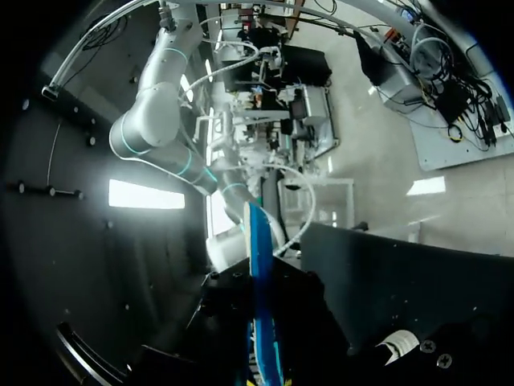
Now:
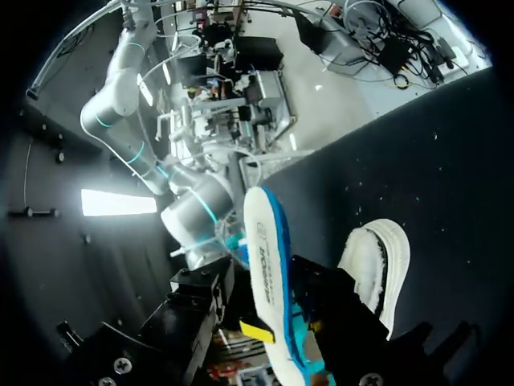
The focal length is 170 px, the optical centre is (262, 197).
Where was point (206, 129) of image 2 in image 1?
[244, 133]
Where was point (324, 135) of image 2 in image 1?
[366, 167]
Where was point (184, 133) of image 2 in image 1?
[223, 143]
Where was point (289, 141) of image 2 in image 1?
[328, 164]
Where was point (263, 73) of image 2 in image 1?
[310, 88]
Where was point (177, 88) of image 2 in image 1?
[218, 87]
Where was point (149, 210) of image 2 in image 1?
[177, 205]
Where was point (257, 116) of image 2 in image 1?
[299, 131]
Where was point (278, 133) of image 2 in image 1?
[318, 153]
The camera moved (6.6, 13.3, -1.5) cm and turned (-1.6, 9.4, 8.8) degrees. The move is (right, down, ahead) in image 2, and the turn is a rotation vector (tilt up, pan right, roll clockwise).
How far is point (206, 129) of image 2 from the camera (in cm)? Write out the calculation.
Match in image 1: (244, 133)
Lens distortion: too large to triangulate
Depth ≈ 375.6 cm
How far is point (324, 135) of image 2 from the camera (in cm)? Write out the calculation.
Match in image 1: (366, 167)
Lens distortion: too large to triangulate
Depth ≈ 130.8 cm
